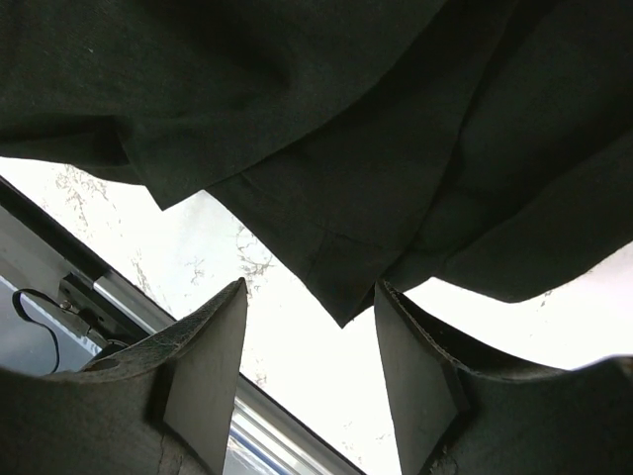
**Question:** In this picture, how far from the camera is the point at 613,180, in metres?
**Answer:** Around 0.125 metres.

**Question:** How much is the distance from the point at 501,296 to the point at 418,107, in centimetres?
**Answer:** Close to 8.7 centimetres.

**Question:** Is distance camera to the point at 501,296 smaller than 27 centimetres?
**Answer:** yes

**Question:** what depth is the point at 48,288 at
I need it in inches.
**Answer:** That's 15.1 inches.

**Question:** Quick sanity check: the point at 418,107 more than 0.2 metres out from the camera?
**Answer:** no

